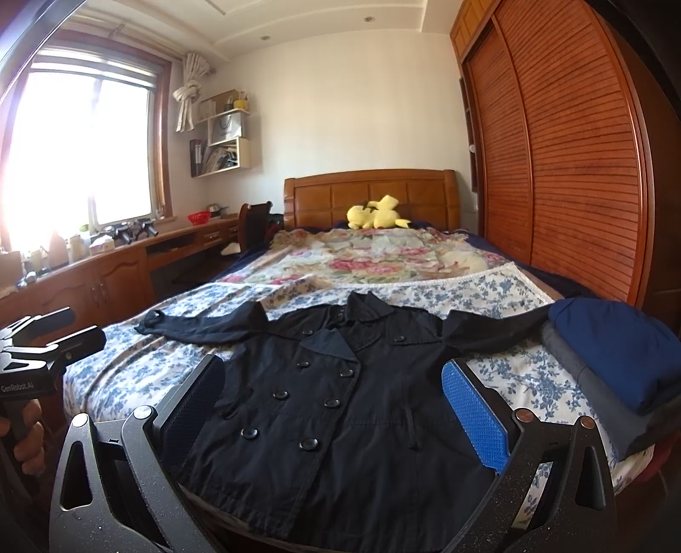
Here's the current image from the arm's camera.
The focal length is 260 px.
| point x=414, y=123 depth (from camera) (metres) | 1.8 |
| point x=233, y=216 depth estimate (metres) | 2.3 |
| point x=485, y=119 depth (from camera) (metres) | 1.3 |
